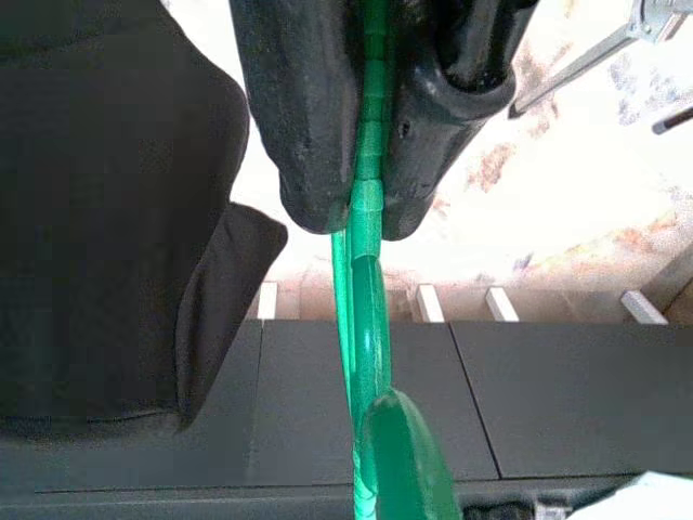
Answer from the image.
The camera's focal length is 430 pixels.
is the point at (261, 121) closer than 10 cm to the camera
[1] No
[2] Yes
[2]
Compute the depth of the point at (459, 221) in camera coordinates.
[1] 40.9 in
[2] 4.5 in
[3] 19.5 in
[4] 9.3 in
[1]
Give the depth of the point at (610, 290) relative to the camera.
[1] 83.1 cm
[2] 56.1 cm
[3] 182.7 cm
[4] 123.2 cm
[4]
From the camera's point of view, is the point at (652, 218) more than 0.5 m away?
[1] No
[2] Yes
[2]
